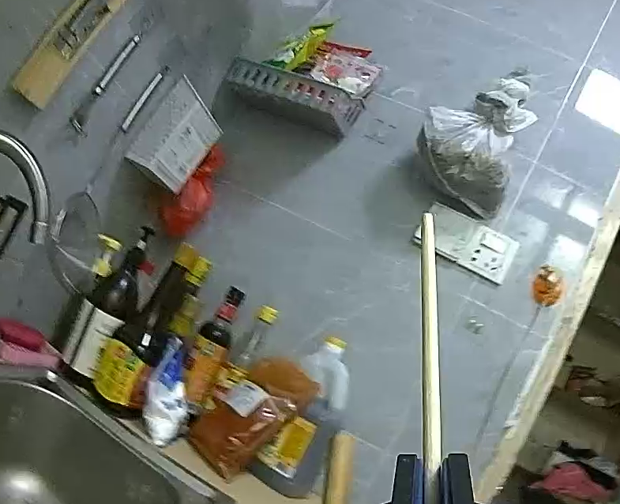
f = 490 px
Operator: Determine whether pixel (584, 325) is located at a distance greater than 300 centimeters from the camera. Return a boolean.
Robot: false
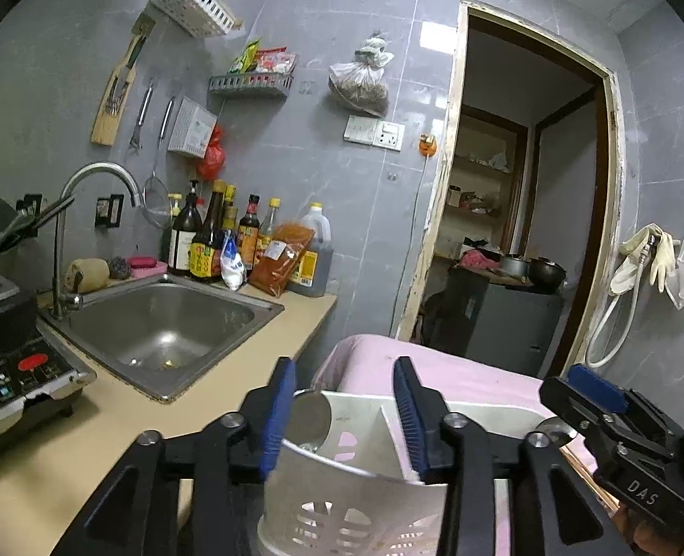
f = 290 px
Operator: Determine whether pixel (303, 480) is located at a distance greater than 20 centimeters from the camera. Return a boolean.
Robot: false
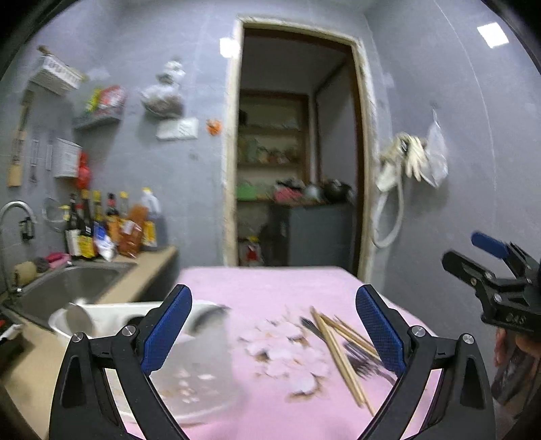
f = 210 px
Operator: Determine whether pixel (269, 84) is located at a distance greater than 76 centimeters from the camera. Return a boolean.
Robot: true
